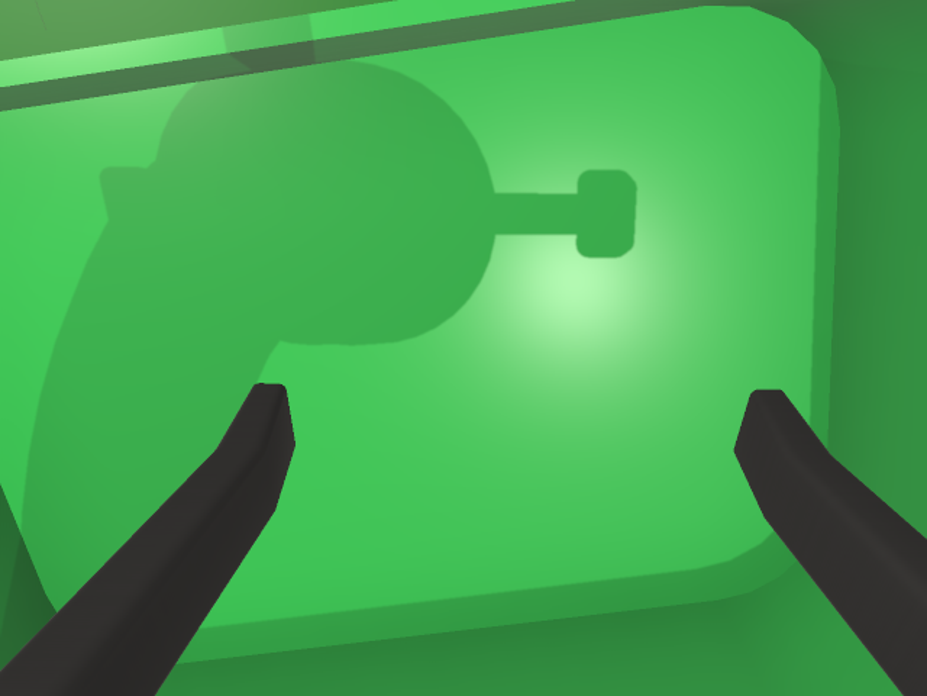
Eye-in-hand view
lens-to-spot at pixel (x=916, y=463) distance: 188 mm
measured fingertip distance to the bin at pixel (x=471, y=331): 90 mm
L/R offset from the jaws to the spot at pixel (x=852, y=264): Right 102 mm
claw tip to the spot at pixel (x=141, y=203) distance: 140 mm
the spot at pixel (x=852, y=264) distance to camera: 207 mm
